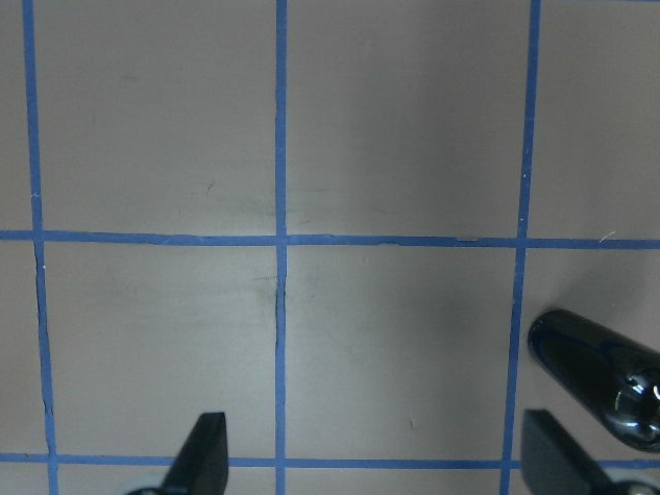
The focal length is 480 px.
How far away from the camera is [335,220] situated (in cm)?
48.0

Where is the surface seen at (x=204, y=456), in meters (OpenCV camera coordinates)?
(-0.032, 0.053, 0.123)

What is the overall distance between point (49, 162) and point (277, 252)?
239 mm

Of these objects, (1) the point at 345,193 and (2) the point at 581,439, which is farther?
(2) the point at 581,439

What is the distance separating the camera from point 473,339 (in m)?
0.50

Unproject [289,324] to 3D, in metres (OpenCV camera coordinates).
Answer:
(-0.041, 0.079, 0.493)

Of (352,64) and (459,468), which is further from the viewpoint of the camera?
(459,468)

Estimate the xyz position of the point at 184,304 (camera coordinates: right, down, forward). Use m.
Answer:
(-0.148, 0.058, 0.491)

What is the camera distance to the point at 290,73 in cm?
46.1

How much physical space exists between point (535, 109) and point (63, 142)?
460 millimetres

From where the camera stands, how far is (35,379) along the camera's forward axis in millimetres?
501

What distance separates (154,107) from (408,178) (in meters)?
0.26

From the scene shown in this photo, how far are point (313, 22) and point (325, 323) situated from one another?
0.964ft

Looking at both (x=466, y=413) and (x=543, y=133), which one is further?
(x=466, y=413)

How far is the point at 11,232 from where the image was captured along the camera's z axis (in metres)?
0.48

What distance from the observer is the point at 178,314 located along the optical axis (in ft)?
1.61

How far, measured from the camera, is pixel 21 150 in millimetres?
470

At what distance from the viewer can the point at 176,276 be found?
487 millimetres

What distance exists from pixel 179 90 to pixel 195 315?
22.2 cm

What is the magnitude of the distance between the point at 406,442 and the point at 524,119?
35.2 cm

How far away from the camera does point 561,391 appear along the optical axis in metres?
0.51
